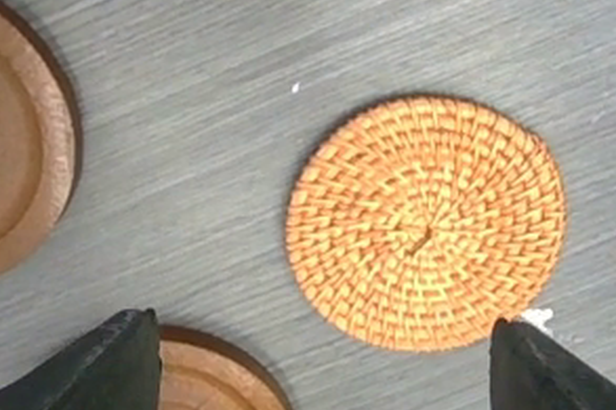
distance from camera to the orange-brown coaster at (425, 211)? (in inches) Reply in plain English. Roughly 12.6 inches from the viewpoint.
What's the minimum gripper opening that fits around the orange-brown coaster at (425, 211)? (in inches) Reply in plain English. The orange-brown coaster at (425, 211): about 3.9 inches.
